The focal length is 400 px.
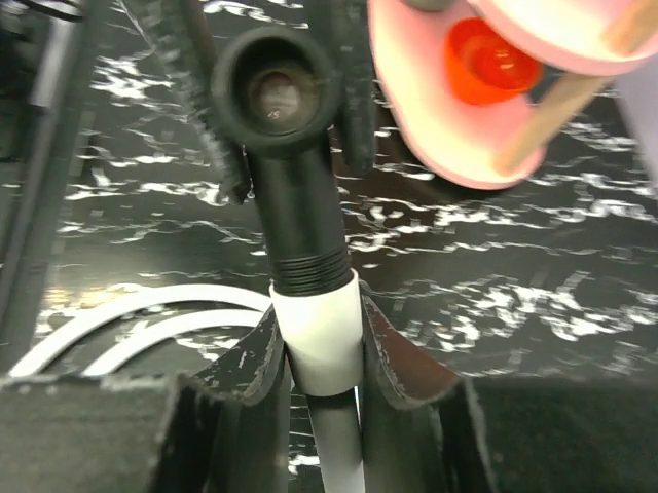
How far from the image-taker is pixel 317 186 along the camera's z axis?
0.288 feet

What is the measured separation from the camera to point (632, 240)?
0.487m

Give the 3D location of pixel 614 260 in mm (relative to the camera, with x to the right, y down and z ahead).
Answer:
(332, 11, 470)

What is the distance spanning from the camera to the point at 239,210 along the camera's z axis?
0.406 m

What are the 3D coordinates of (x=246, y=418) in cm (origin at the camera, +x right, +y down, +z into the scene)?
(-1.3, 2.6, 6.1)

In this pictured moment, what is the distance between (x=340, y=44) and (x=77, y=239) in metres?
0.374

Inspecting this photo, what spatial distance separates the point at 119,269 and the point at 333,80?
0.349 meters

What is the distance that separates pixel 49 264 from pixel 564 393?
420 millimetres

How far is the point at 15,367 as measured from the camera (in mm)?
315

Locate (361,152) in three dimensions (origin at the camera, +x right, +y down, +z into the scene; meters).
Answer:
(0.006, -0.022, 0.090)

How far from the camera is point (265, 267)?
0.388 m

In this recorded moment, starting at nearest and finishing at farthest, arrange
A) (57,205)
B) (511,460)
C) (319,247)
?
(511,460) < (319,247) < (57,205)

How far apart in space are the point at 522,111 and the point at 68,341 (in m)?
0.543

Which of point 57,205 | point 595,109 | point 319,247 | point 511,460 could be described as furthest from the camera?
point 595,109

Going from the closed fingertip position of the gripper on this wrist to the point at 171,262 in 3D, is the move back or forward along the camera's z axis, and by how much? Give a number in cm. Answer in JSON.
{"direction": "forward", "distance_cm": 22.4}

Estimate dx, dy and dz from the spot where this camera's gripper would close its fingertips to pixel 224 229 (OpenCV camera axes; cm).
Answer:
(-10.5, -4.0, 24.6)

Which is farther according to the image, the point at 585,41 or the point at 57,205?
the point at 57,205

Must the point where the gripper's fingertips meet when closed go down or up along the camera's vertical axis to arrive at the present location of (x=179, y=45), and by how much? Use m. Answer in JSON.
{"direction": "up", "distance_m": 0.057}

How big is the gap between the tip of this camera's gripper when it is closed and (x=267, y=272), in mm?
244

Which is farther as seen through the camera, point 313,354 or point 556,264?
point 556,264

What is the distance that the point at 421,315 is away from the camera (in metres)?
0.397

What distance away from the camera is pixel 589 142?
1.783ft

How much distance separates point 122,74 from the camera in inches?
17.64

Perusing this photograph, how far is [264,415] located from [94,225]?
0.370 m

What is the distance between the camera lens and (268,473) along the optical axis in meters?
0.080

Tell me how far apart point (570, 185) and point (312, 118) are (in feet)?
1.729

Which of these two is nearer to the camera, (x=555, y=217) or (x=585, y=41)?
(x=585, y=41)
